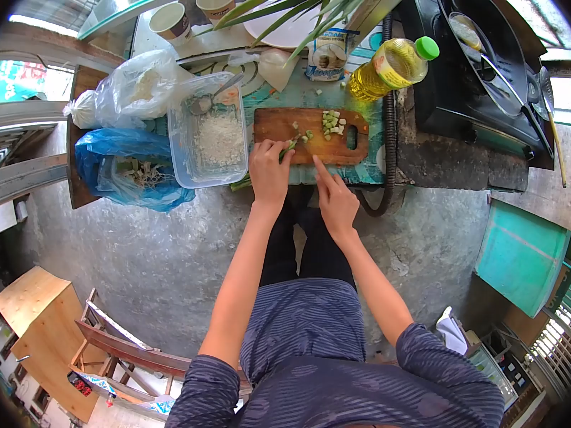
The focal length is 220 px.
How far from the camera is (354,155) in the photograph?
1.421ft

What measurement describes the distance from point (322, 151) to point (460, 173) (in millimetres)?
428

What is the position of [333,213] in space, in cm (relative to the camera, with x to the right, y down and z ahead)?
(8.8, 0.0, 40.0)

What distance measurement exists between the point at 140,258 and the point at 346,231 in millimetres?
1628

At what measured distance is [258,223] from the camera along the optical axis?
0.349m

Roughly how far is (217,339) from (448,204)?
1.875m

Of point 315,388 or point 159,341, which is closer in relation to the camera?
point 315,388

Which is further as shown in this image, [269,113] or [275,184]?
[269,113]

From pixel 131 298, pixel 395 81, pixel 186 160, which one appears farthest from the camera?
pixel 131 298

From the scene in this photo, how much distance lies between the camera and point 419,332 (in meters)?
0.254

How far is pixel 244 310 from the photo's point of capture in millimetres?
312

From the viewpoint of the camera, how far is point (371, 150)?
0.447m

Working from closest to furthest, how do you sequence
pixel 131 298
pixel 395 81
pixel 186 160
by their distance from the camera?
pixel 395 81, pixel 186 160, pixel 131 298

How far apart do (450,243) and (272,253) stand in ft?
5.891

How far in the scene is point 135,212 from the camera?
4.243 feet

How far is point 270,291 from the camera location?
52.2cm

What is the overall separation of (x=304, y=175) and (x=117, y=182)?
0.406 meters

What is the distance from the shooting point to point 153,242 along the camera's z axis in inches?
53.92

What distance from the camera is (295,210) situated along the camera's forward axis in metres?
1.241

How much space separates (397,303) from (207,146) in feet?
1.524

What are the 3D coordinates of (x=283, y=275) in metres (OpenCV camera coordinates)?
(-0.005, 0.183, 0.638)

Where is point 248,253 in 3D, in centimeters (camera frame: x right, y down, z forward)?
(-5.7, 6.1, 33.2)
